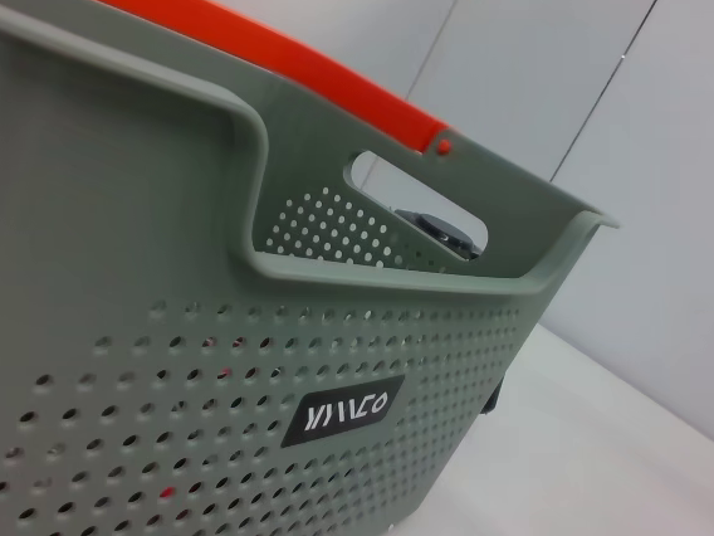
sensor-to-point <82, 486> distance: 196 millimetres.
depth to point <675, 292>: 875 millimetres.
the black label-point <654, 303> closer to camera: The black label.
